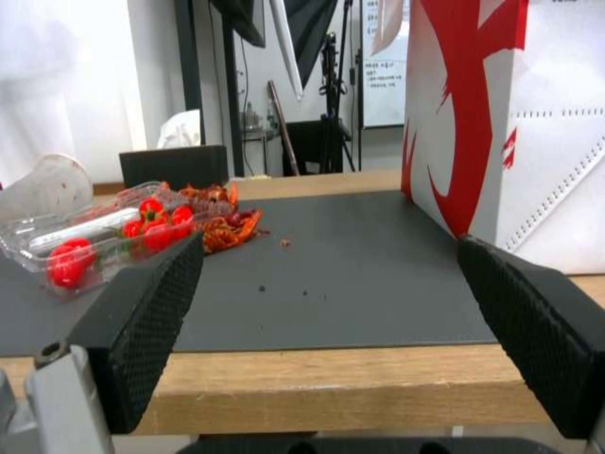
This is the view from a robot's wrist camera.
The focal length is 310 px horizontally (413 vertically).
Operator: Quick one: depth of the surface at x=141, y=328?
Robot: 76mm
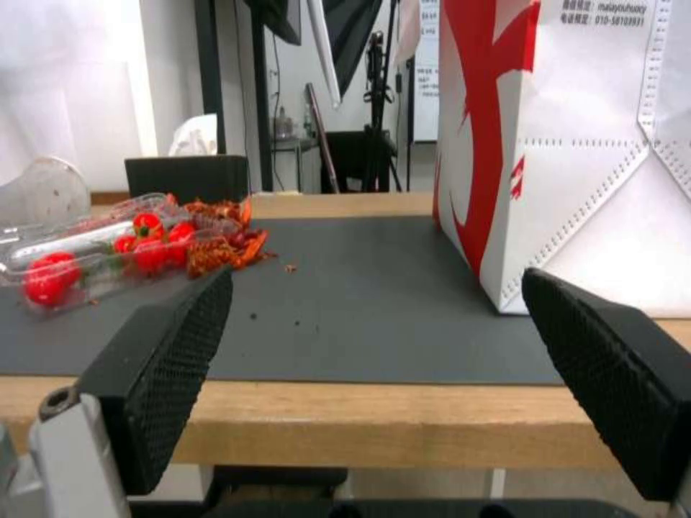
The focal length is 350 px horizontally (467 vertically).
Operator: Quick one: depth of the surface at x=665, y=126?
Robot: 209mm
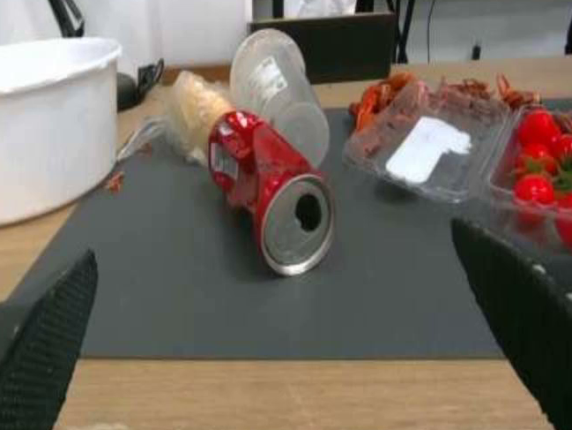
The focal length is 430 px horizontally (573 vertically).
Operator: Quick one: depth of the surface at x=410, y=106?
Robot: 469mm
